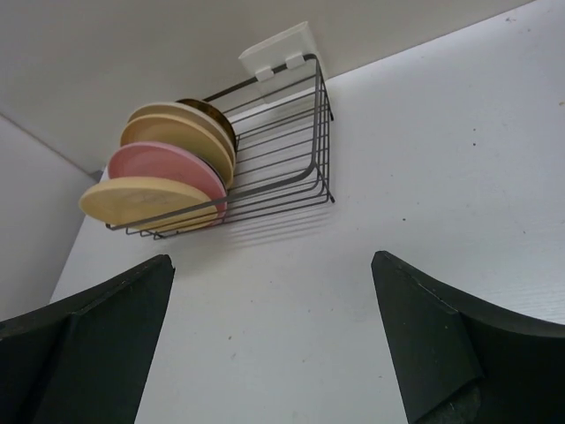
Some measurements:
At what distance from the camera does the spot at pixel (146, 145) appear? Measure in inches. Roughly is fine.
20
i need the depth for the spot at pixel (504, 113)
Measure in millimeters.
452
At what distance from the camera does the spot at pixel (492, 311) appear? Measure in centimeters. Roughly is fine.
8
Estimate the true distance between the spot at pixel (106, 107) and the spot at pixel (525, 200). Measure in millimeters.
827
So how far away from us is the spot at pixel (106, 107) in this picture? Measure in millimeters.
796
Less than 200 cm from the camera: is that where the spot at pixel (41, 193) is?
yes
